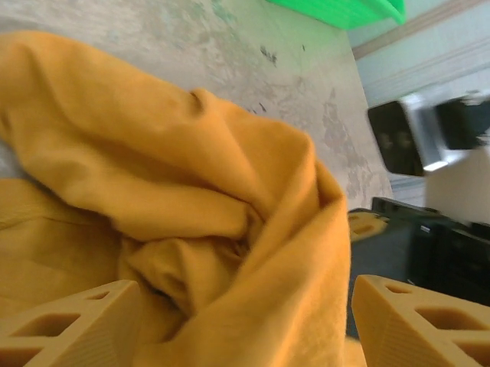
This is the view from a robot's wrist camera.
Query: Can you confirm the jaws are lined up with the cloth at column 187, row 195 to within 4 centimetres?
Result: yes
